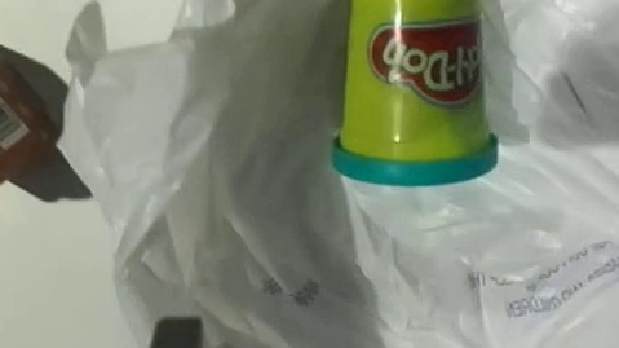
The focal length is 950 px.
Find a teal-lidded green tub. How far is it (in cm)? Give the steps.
Location: (412, 74)
Edges: (345, 77), (481, 77)
Apparent size = 481 − 345 = 136 px
True size ≈ 3.9 cm
Distance from the camera = focal length × true size ÷ apparent size = 950 × 3.9 ÷ 136 = 27.2 cm
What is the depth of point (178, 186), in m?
0.24
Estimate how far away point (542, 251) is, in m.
0.32
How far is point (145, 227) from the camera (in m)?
0.24
